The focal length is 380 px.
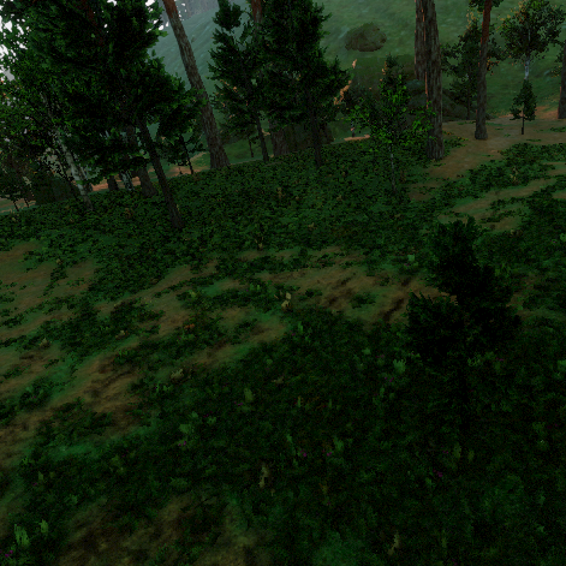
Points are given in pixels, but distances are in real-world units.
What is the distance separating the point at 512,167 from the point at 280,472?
906 inches

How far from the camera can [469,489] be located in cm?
519

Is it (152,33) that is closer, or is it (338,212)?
(152,33)

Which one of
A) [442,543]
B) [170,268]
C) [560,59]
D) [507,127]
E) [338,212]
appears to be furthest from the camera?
[560,59]

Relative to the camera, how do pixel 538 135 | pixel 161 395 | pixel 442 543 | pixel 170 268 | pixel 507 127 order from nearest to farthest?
1. pixel 442 543
2. pixel 161 395
3. pixel 170 268
4. pixel 538 135
5. pixel 507 127

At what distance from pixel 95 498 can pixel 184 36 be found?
4176 centimetres

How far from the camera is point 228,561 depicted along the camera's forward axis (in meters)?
5.18

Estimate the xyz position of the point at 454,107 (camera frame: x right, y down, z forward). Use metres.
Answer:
(17.01, -17.15, 37.53)

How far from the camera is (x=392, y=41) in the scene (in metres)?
58.4

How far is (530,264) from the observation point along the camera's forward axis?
1095 centimetres

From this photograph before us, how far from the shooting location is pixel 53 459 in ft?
27.0

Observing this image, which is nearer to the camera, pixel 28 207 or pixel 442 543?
pixel 442 543

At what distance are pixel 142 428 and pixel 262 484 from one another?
3.58 meters

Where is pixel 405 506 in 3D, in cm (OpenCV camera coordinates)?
(176, 321, 518)

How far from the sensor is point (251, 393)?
28.1ft

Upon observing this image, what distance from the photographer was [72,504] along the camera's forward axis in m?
6.82

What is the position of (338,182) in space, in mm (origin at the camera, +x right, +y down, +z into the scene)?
(3582, -6296, 24455)

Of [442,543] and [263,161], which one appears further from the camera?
[263,161]

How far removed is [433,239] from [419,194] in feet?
58.0

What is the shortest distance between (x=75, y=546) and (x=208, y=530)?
2.18m

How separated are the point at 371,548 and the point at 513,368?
465 centimetres

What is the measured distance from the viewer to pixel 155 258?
2014cm

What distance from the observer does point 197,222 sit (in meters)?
23.3
